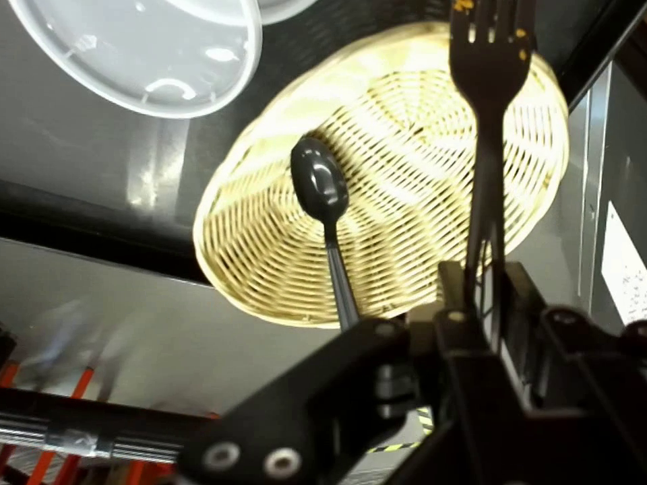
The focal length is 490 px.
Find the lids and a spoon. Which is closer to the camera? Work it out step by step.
Lids: at (131, 54), depth ≈ 26.4 cm
Spoon: at (320, 180), depth ≈ 30.7 cm
Compare the depths: 26.4 < 30.7
Answer: lids
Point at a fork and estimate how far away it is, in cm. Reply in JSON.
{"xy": [491, 77], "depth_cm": 15.5}
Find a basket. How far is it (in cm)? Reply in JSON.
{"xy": [408, 235], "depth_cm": 34.3}
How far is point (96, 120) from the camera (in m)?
0.30
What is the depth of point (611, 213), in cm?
92.3
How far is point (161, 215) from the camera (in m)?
0.35
